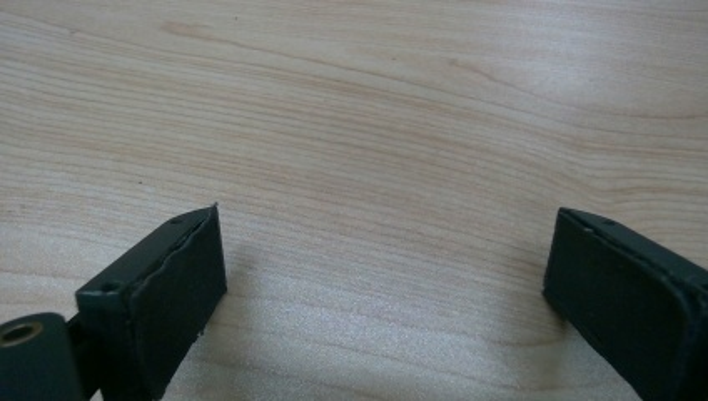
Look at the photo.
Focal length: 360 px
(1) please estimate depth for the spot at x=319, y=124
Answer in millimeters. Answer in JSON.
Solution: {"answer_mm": 122}
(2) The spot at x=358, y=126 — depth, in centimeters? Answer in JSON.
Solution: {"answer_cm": 12.2}
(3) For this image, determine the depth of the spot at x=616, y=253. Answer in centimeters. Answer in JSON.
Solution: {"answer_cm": 6.4}
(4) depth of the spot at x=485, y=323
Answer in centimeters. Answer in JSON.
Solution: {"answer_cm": 9.2}
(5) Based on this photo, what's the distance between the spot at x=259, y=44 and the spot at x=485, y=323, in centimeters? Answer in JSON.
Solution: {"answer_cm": 12.6}
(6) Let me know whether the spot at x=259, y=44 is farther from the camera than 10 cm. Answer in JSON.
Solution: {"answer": true}
